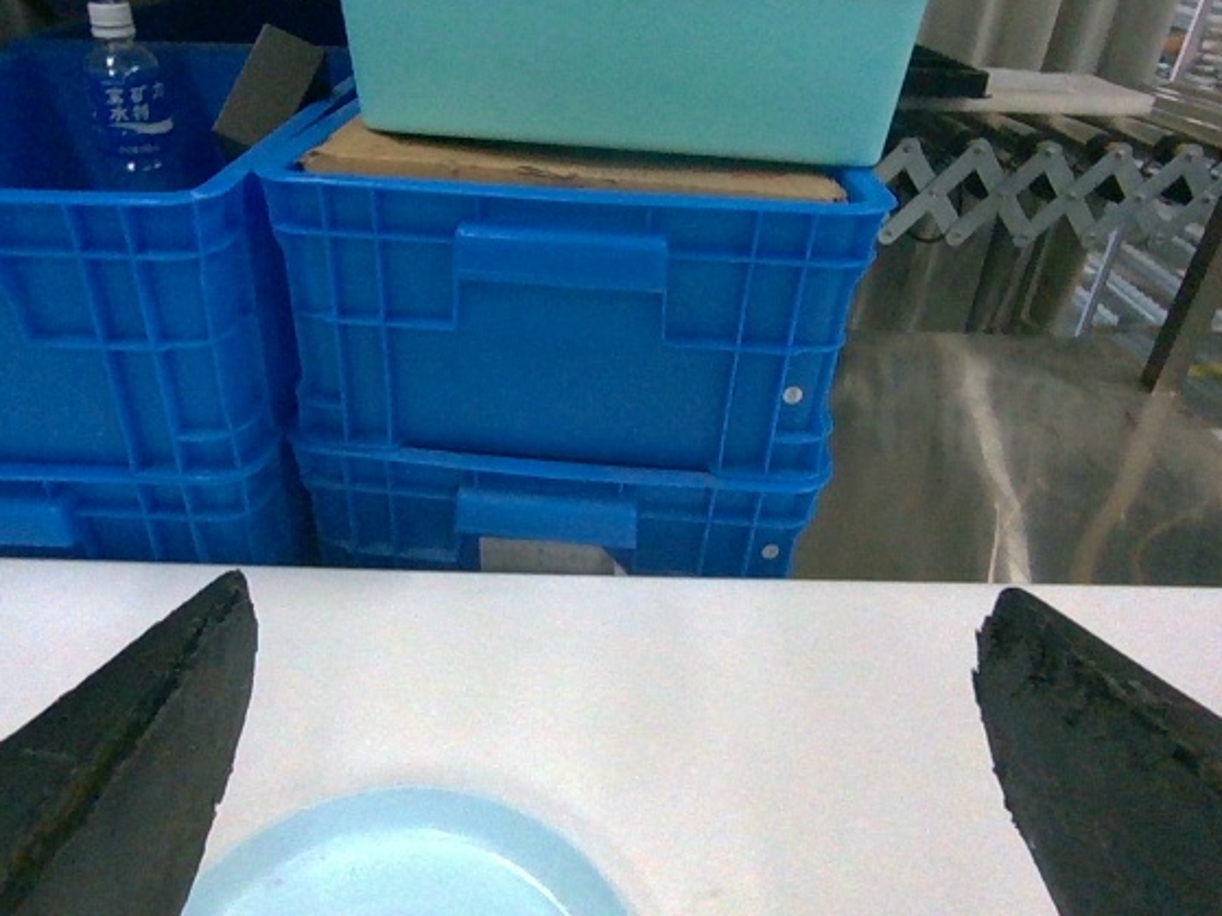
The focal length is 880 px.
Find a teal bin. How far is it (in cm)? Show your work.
Pixel: (632, 40)
Edge pixels: (346, 30), (907, 60)
Apparent size = √((907 - 346)² + (60 - 30)²) = 562 px
Physical size ≈ 30.0 cm
Depth = focal length · physical size / apparent size = 880 · 30.0 / 562 = 47.0 cm
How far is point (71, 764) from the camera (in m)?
0.069
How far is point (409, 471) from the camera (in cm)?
51.0
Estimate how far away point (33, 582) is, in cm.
47.4
